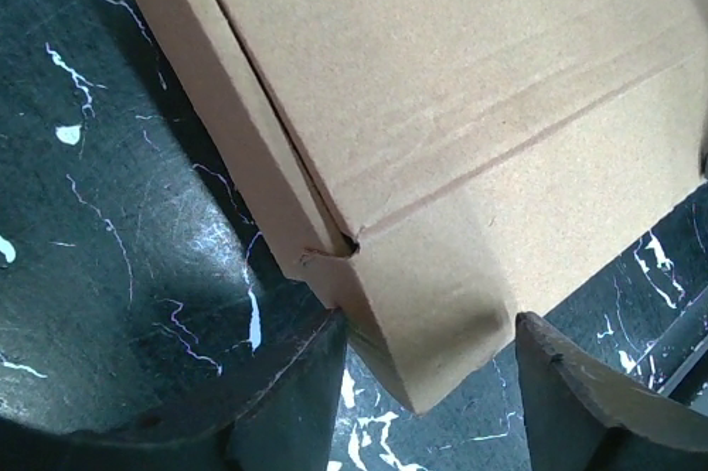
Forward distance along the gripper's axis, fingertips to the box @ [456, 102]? Approx. 3.7 centimetres
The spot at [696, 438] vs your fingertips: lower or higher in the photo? Lower
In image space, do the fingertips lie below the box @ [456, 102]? Yes
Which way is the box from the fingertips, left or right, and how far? 0.7 centimetres to the right
